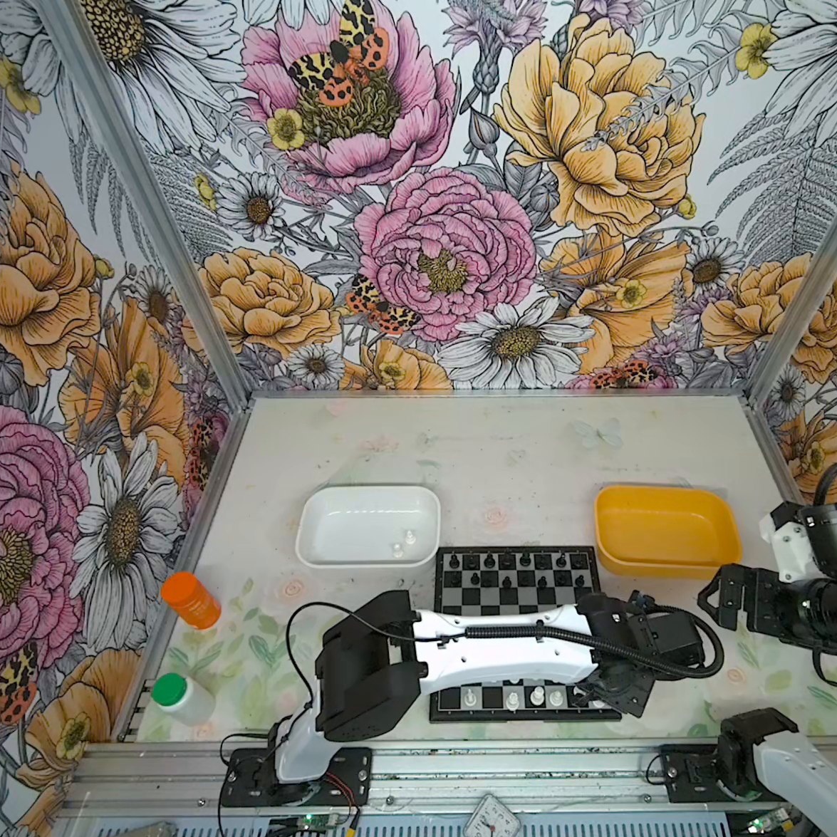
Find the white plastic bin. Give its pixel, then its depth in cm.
(340, 526), 102.1 cm
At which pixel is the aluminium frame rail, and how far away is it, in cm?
(273, 776), 61.8 cm
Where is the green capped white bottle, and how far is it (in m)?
(183, 699), 0.738 m
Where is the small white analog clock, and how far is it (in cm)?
(491, 827), 69.7 cm
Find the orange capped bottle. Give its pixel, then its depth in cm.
(184, 593), 81.8 cm
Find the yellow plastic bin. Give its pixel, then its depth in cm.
(689, 532), 99.6 cm
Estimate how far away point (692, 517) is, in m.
1.014
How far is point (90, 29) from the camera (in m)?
0.757
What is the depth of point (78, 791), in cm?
74.6
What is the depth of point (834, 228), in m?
0.978
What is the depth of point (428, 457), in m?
1.140
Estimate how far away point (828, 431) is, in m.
1.041
